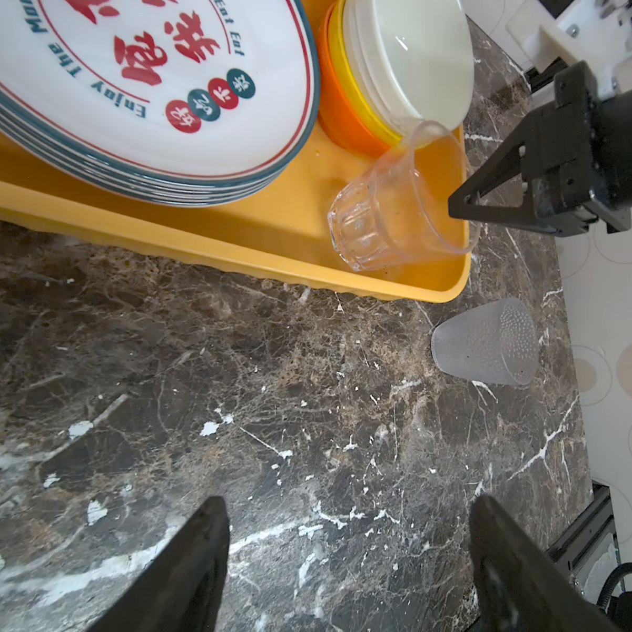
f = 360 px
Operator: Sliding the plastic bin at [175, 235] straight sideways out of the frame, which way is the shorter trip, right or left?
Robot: left
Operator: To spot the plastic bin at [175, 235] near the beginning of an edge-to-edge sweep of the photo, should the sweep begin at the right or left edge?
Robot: left
